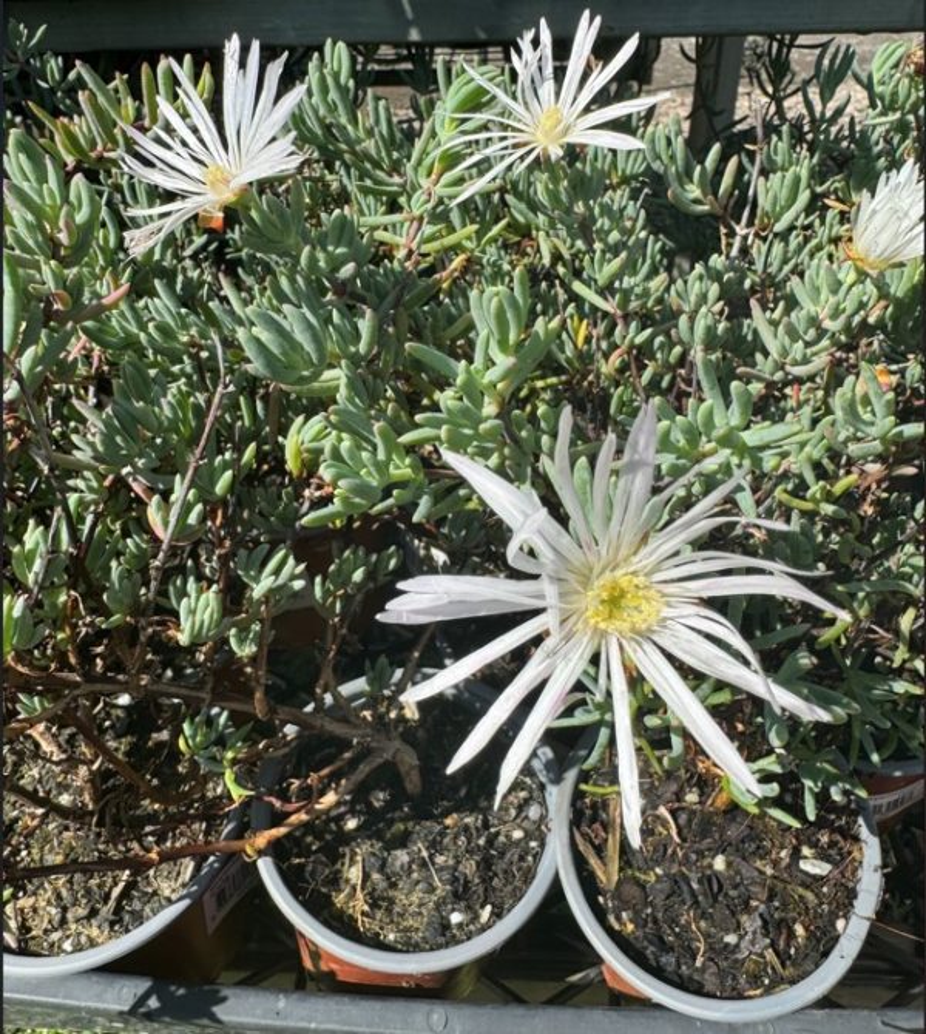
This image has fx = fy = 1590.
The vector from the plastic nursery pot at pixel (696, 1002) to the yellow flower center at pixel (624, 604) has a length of 0.175m.
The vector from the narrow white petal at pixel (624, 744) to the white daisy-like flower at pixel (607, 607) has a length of 0.037m.
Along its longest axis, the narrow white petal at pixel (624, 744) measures 0.056m.
